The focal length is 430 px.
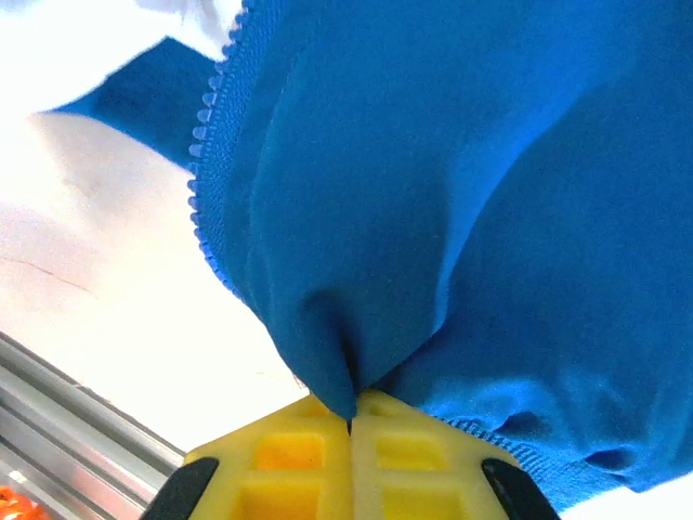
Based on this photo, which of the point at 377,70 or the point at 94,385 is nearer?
the point at 377,70

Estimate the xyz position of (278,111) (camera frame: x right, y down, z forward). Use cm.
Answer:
(-1.8, -4.0, 11.4)

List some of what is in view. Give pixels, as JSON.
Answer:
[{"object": "zipper teeth", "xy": [199, 133]}]

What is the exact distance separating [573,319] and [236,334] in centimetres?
12.5

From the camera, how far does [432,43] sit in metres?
0.103

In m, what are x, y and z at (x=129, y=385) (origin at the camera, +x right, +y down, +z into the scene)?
(-0.107, 0.062, 0.210)

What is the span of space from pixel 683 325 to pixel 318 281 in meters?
0.096

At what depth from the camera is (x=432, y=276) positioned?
0.352 ft

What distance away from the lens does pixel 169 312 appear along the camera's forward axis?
0.615 ft

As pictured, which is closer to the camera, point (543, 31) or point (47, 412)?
point (543, 31)

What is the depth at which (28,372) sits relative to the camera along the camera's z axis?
0.241 meters

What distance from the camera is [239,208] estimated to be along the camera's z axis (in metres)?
0.124

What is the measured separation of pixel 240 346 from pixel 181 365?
0.122 feet

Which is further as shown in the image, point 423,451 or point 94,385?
point 94,385

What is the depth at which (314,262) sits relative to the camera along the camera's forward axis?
0.103 metres

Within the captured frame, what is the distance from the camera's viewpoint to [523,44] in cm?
9.9

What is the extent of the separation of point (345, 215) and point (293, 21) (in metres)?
0.053

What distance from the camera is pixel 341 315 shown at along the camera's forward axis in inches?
3.87
